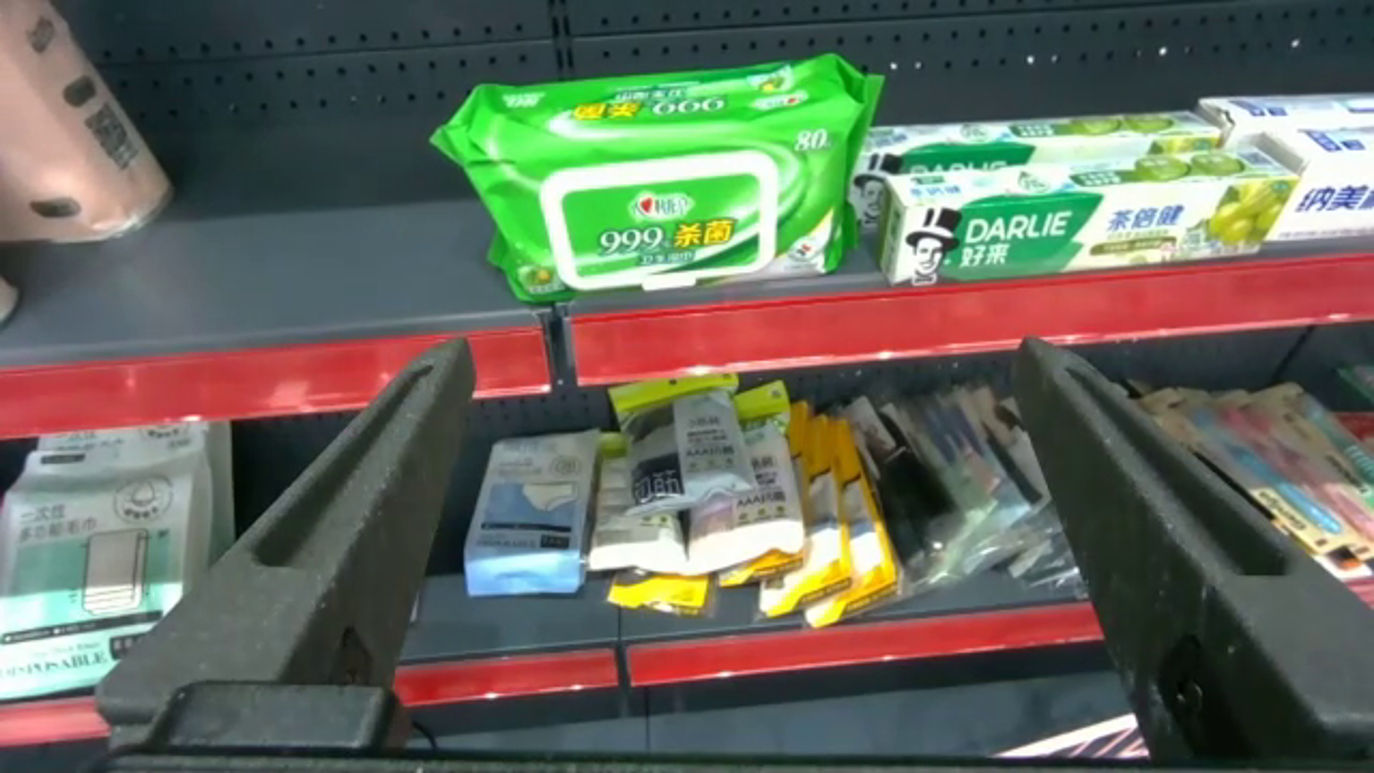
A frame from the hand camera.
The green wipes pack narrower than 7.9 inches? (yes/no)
yes
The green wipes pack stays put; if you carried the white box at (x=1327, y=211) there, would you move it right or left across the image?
left
